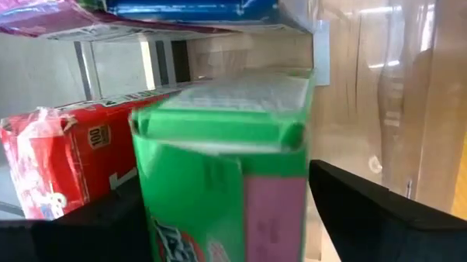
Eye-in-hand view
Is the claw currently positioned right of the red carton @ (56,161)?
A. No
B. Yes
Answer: B
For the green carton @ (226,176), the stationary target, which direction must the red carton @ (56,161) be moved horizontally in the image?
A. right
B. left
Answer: A
